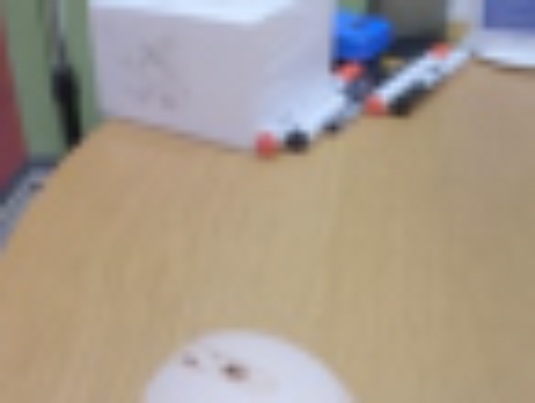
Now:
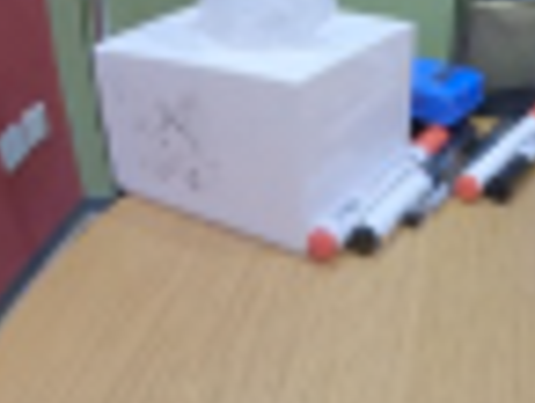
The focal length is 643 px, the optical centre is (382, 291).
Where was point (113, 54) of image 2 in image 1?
[105, 7]
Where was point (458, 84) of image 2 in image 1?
[370, 30]
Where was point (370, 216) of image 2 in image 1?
[302, 124]
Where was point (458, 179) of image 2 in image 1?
[369, 99]
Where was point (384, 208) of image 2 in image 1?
[313, 119]
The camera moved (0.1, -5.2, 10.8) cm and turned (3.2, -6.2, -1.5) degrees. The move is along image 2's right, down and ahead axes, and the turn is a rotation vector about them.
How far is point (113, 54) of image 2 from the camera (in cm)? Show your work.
In image 1: (105, 7)
Lens distortion: too large to triangulate
Depth ≈ 30.9 cm
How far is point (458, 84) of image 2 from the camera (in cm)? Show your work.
In image 1: (370, 30)
Lens distortion: too large to triangulate
Depth ≈ 41.1 cm
